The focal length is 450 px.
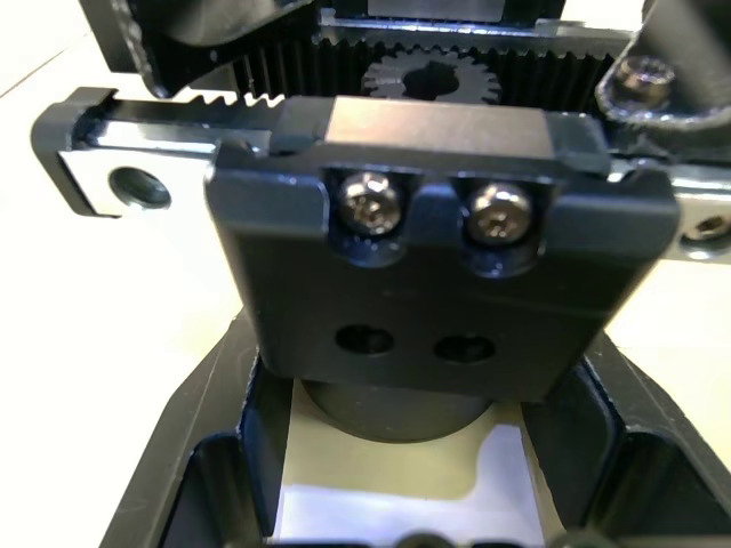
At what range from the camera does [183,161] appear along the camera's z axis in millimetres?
57

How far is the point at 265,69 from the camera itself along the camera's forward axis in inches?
2.62

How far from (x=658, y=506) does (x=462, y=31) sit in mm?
71

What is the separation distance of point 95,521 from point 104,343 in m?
0.037

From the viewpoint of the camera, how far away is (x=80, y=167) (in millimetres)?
59

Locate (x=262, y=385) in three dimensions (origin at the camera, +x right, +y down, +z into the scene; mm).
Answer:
(-14, 17, 66)

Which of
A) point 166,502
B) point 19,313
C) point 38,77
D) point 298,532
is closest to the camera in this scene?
point 166,502

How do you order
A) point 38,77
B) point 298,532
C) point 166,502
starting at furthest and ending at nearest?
point 38,77
point 298,532
point 166,502

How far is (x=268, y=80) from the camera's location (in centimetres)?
6.7

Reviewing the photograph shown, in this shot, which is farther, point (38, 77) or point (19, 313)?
point (38, 77)

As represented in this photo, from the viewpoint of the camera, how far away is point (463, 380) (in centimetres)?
5.9

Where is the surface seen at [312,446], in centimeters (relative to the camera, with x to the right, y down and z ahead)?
(-1.0, 3.5, 8.7)

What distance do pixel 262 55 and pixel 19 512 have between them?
8.6 centimetres

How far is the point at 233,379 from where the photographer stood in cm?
6.5

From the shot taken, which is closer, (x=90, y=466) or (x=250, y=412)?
(x=250, y=412)

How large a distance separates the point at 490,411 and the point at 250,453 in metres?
0.051

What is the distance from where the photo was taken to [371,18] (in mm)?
70

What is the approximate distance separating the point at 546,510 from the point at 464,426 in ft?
0.065

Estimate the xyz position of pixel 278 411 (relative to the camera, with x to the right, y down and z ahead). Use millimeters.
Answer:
(-14, 23, 74)

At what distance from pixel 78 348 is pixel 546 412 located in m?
0.096

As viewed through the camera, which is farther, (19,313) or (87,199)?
(19,313)

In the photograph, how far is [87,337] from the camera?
101 mm

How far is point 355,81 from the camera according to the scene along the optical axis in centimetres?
6.7
